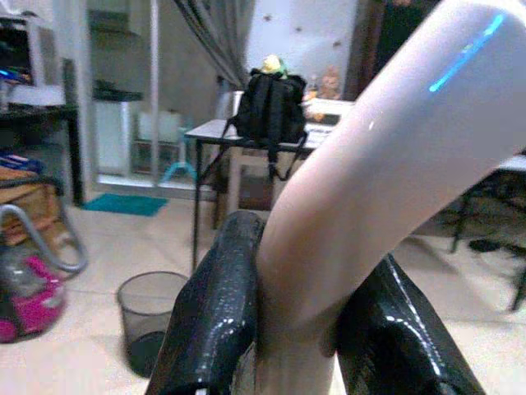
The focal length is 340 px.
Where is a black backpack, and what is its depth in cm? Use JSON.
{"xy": [271, 99], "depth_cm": 109.1}
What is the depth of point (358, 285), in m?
0.07
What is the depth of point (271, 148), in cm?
113.0
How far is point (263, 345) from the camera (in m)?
0.07
